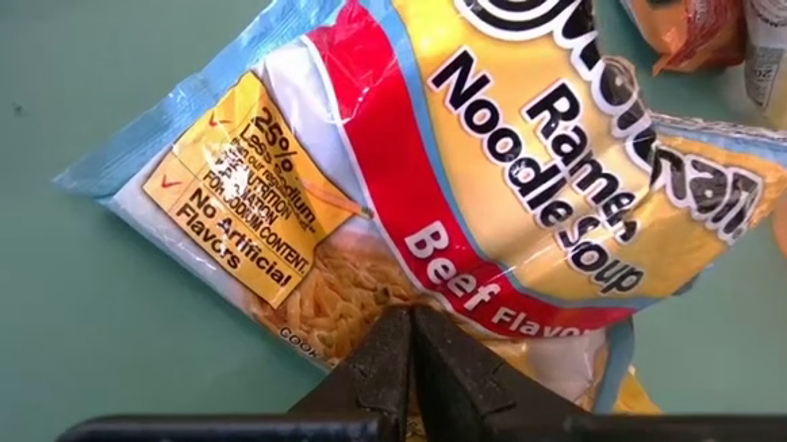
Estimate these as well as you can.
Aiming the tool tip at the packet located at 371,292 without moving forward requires 1.0 cm to the left and 1.2 cm up.
